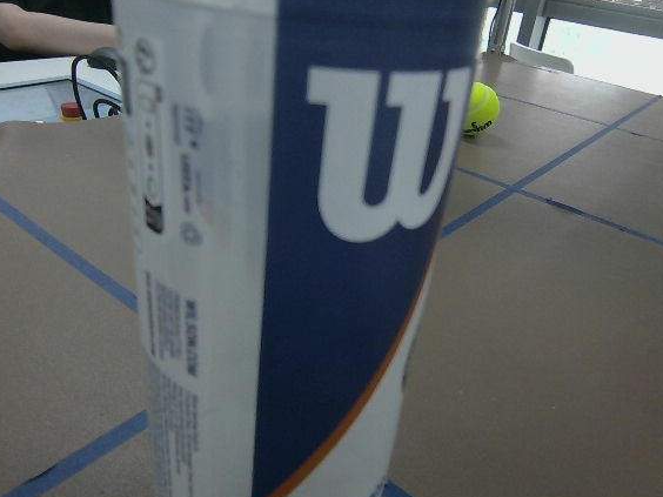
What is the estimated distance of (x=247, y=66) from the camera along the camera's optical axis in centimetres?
8.5

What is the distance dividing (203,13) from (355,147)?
0.103 ft

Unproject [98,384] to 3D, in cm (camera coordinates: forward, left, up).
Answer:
(27.9, 11.7, -6.9)

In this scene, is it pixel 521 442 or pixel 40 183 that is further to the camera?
pixel 40 183

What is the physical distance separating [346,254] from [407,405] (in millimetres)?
205

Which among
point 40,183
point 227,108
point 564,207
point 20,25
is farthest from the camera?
point 20,25

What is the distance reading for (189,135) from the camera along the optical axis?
0.093 meters

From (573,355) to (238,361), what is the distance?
28.7cm

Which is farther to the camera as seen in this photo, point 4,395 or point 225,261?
point 4,395

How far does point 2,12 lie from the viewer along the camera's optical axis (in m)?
1.189

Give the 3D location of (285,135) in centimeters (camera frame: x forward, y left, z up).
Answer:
(9.0, 0.8, 1.9)

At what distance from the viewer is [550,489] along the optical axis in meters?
0.250

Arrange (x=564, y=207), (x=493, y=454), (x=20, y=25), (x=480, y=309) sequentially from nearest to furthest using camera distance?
(x=493, y=454), (x=480, y=309), (x=564, y=207), (x=20, y=25)

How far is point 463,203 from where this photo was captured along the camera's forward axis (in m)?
0.522

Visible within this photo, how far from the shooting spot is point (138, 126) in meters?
0.100

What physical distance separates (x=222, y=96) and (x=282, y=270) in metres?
0.033

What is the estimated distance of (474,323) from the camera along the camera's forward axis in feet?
1.168

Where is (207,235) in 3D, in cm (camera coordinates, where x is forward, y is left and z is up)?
(10.1, 2.3, 0.2)

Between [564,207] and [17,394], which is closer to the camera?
[17,394]

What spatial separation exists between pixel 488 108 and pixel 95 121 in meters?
0.468

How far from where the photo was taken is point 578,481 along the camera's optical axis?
0.839 feet

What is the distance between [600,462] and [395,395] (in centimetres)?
18.6

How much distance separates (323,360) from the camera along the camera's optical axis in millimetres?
114
